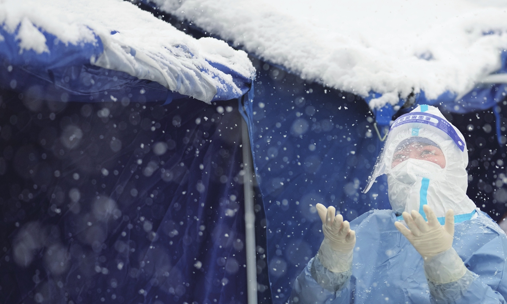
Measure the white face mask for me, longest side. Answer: close to 0.16 metres
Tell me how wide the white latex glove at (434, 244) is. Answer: Around 0.09 metres across.
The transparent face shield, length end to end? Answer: It comes to about 0.32 metres.
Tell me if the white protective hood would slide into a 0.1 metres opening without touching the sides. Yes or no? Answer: No.
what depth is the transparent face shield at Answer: Depth: 1.38 metres.
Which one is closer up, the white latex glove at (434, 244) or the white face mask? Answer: Should be the white latex glove.
